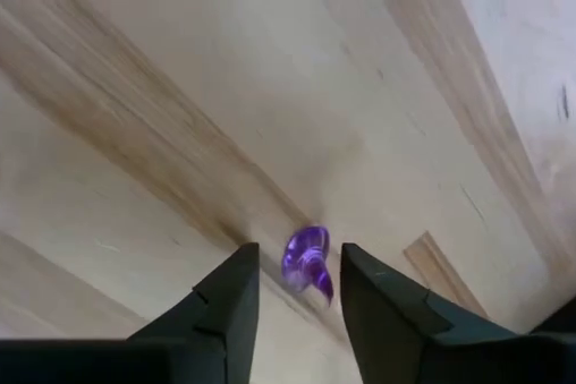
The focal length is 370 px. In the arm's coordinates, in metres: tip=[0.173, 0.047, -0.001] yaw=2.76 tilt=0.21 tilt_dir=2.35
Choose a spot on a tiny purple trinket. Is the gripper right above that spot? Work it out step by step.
Tiny purple trinket: at (308, 263)
Spot straight below the gripper: (298, 247)
Error right in the picture: about 0.003 m
Error up in the picture: about -0.005 m
Picture right, in the arm's axes = (cos(yaw), sin(yaw)) = (cos(2.76), sin(2.76)) = (-0.928, 0.372)
Picture up, in the arm's axes = (-sin(yaw), cos(yaw)) = (-0.372, -0.928)
Move = error right * picture right + error up * picture up = 0.003 * (-0.928, 0.372) + (-0.005) * (-0.372, -0.928) = (-0.001, 0.006) m
Goal = tip + move = (0.173, 0.047) + (-0.001, 0.006) = (0.172, 0.053) m
Distance to move = sqrt((-0.001)^2 + 0.006^2) = 0.006 m
Lined up (within 0.02 m)? 0.006 < 0.02, so yes
